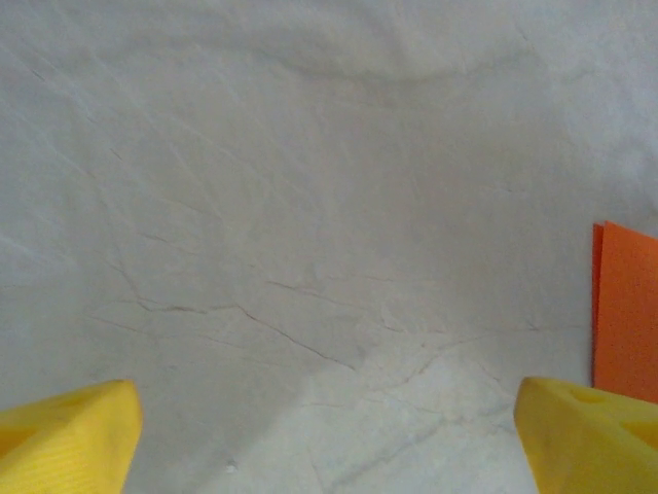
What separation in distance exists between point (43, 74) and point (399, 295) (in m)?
0.174

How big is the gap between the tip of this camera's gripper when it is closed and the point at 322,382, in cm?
8.3

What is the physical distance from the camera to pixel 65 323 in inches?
5.55

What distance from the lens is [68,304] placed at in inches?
5.61

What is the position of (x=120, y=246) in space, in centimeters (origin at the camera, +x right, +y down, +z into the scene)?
(-7.7, -0.1, 15.2)

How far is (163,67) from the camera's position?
171 mm

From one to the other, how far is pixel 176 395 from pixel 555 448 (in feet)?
0.409

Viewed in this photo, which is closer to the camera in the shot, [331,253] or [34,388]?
[34,388]

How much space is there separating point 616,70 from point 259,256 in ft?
1.028

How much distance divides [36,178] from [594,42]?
1.202ft

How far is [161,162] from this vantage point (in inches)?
6.43

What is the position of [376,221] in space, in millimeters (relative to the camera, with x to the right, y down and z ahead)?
(26, -13, 197)

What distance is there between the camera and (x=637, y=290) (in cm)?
26.3

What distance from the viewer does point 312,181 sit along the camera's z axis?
188 millimetres

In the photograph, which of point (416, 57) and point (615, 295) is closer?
point (416, 57)

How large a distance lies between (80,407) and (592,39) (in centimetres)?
38.0

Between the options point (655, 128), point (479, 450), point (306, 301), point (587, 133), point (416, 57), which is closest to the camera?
point (306, 301)

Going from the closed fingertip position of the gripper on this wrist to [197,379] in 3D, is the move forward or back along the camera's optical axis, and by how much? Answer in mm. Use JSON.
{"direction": "forward", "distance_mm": 61}

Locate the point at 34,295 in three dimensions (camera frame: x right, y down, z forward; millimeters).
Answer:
(-101, 16, 139)

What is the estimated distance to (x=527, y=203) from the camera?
240 millimetres

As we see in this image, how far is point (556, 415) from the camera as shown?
0.258ft

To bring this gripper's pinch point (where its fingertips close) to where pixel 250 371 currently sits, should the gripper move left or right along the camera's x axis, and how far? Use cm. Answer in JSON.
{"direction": "left", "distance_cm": 3.0}

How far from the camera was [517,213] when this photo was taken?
235mm

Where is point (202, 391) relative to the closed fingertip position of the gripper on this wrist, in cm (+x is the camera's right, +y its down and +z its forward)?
(-4.7, 2.0, 6.1)

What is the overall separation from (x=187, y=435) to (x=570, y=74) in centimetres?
32.1

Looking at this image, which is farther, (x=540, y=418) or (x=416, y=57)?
(x=416, y=57)

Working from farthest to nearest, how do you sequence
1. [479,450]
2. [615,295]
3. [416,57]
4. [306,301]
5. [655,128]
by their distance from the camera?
1. [655,128]
2. [615,295]
3. [416,57]
4. [479,450]
5. [306,301]
